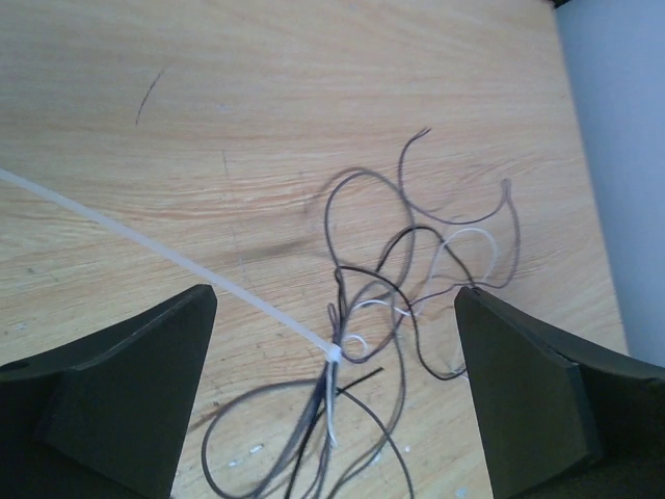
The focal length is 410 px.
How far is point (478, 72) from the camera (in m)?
0.475
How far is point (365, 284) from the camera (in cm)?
33.4
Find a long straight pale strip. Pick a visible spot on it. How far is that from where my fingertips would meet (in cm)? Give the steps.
Where the fingertips would meet: pixel (315, 299), depth ≈ 15.0 cm
Long straight pale strip: pixel (334, 352), depth ≈ 30.8 cm
Forward = object depth - fingertip depth = 30.8 - 15.0 = 15.8 cm
Right of the fingertips ≈ 0.7 cm
Down from the fingertips ≈ 5.9 cm
Total distance = √(forward² + right² + down²) = √(15.8² + 0.7² + 5.9²) = 16.9 cm
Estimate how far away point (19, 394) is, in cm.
5.9
